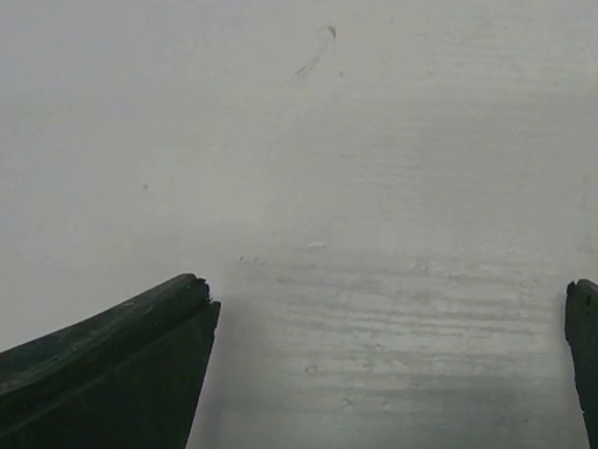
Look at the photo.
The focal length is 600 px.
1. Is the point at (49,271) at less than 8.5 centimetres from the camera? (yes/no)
No.
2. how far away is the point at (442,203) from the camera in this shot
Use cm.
16.5 centimetres.
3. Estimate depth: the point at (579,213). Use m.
0.153 metres.
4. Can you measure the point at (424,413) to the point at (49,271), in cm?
11.8 centimetres.
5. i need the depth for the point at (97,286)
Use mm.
187 millimetres.
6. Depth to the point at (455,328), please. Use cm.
15.4 centimetres.
